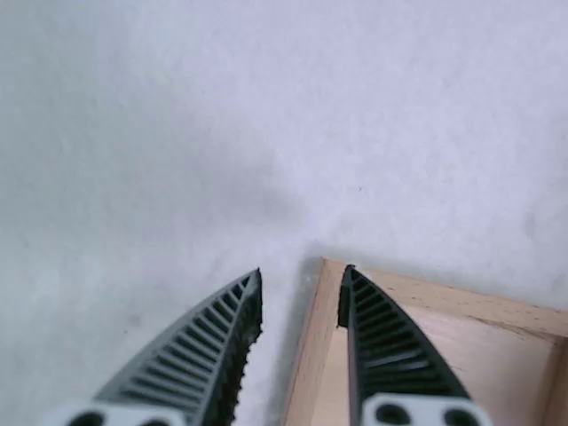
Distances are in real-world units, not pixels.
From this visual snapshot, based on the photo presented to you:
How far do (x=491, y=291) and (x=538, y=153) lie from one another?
0.199ft

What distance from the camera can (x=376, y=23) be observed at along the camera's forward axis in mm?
158

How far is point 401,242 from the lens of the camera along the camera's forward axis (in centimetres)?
16.1

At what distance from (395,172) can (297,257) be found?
52 millimetres

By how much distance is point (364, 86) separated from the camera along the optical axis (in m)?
0.158

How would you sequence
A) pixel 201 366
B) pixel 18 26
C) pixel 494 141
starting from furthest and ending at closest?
pixel 494 141 → pixel 18 26 → pixel 201 366

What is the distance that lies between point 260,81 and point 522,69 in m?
0.109

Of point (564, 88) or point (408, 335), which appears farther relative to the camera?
point (564, 88)

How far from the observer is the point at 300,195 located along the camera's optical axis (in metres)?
0.156

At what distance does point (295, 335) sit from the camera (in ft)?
0.513

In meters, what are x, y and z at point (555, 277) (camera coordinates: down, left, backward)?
(0.027, -0.115, -0.170)

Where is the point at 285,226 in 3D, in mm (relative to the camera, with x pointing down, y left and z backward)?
(5, -1, -155)

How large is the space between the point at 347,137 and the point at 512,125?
0.070 meters

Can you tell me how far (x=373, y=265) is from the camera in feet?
0.523

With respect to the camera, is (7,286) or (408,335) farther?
(7,286)

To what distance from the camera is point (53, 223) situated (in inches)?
5.71

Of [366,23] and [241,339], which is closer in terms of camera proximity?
[241,339]

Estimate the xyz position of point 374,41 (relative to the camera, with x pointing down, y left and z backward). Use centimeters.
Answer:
(-6.8, -3.6, -15.8)

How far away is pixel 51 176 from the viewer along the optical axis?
5.69 inches

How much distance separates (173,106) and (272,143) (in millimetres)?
39

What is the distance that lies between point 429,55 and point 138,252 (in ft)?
0.448

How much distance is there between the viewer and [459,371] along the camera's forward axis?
16.3cm

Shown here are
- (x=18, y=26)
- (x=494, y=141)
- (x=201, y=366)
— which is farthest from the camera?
(x=494, y=141)
